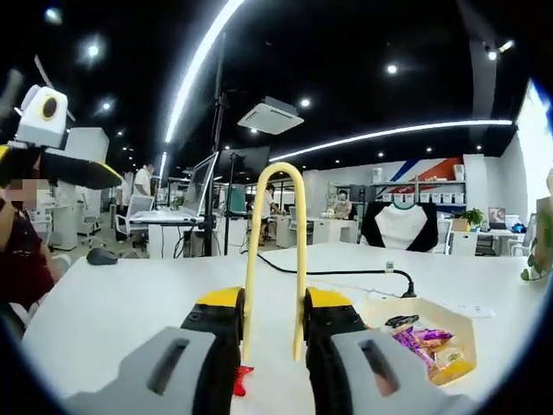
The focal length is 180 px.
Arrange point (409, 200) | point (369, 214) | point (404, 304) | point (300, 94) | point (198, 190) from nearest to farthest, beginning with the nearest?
1. point (404, 304)
2. point (198, 190)
3. point (369, 214)
4. point (300, 94)
5. point (409, 200)

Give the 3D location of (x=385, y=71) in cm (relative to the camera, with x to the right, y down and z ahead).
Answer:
(153.1, -189.3, 168.0)

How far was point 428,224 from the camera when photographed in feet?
2.290

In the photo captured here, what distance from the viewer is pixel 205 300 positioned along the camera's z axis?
0.081 m

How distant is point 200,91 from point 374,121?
10.999ft

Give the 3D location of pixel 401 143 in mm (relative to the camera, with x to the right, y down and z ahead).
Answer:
(3210, -1626, 3709)

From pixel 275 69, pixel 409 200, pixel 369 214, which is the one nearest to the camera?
pixel 369 214

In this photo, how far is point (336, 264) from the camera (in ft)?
1.823

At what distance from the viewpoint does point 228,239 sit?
6.281 ft

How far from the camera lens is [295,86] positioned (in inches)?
96.14

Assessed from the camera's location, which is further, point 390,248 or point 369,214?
point 369,214

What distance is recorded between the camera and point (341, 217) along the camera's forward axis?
13.477 feet

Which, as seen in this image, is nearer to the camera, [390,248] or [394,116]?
[390,248]

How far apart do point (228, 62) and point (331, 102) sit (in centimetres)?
186.4

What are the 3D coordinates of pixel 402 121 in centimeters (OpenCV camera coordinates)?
(257.5, -174.5, 276.3)

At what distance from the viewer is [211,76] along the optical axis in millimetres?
2102

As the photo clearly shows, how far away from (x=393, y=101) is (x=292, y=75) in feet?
5.889

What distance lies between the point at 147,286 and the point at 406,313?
1.497ft

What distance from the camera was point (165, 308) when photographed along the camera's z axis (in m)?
0.216

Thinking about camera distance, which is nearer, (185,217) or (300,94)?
(185,217)

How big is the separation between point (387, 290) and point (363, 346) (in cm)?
37.2

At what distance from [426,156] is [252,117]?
450.2 cm

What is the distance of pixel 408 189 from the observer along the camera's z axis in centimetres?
381.9
